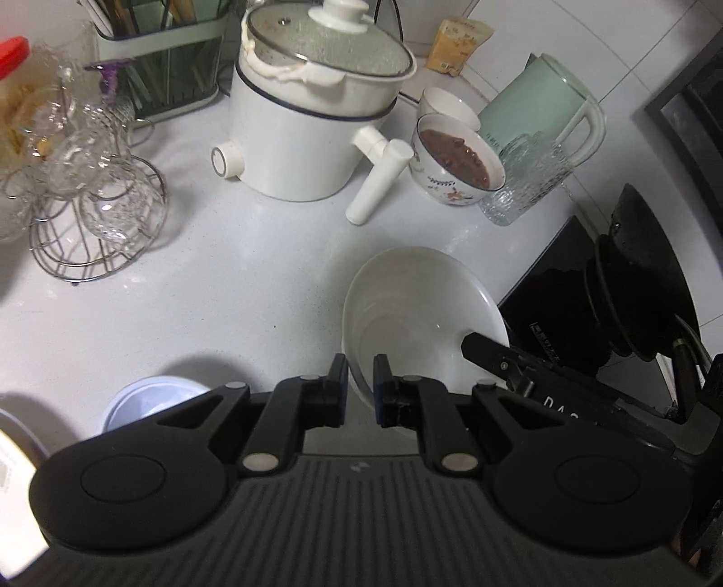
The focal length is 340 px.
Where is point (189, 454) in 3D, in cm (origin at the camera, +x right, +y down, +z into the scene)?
(-3.6, 3.5, 5.7)

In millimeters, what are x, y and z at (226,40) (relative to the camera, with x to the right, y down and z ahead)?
(-191, -343, 359)

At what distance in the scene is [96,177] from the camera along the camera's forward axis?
0.18 m

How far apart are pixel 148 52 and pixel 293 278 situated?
1.019 feet

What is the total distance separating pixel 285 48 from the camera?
8.40 inches

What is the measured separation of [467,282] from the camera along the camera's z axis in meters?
0.21

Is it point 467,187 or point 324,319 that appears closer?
point 324,319

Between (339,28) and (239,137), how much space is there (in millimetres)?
148

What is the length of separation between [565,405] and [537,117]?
519mm

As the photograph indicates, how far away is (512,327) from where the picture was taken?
413 millimetres

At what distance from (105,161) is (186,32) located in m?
0.21

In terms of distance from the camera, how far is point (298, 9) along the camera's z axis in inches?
9.36

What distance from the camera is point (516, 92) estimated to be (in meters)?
0.48

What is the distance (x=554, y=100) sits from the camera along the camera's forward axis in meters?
0.43

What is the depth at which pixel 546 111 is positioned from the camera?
17.86 inches

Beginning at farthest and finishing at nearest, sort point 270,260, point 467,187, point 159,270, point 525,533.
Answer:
point 467,187
point 270,260
point 159,270
point 525,533

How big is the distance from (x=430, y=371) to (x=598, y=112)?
0.53 m

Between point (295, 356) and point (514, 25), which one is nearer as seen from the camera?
point (295, 356)

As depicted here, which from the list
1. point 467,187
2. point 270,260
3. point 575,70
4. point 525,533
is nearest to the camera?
point 525,533

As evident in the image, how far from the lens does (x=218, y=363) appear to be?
271 millimetres

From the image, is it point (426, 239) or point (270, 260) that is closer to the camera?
point (270, 260)

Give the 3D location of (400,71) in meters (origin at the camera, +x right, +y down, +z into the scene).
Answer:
(0.035, -0.192, 0.262)

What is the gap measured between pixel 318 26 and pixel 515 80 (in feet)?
1.39
